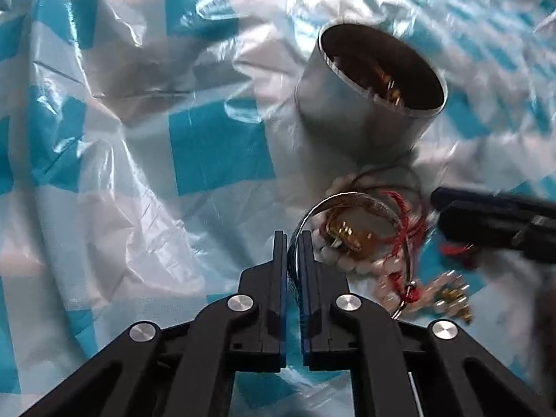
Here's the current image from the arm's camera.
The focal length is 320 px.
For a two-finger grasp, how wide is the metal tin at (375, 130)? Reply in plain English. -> 85 millimetres or so.
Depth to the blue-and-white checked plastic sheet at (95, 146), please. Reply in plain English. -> It's about 143 millimetres away.
